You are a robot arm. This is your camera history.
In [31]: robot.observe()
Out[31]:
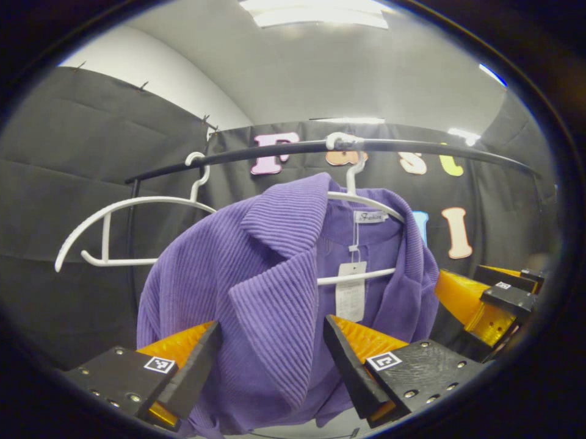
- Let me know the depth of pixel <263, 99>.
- 88.7 in
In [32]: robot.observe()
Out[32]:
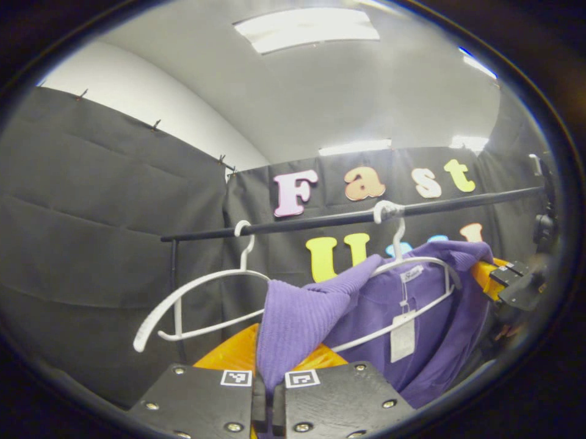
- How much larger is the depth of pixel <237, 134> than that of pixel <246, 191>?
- 39.0 in
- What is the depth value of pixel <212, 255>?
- 41.0 in
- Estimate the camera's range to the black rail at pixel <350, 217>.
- 11.0 in
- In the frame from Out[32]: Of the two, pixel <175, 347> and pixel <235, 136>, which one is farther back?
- pixel <235, 136>
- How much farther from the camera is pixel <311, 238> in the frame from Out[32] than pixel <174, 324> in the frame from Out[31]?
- 36.2 in
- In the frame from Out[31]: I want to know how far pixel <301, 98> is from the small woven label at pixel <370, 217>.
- 109.1 in
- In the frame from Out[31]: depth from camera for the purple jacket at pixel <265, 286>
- 4.2 in
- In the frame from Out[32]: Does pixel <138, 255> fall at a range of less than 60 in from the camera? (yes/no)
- yes
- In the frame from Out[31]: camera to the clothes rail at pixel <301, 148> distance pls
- 9.8 in
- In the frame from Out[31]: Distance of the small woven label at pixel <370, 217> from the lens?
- 9.4 in
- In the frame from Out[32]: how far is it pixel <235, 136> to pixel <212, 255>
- 74.9 in
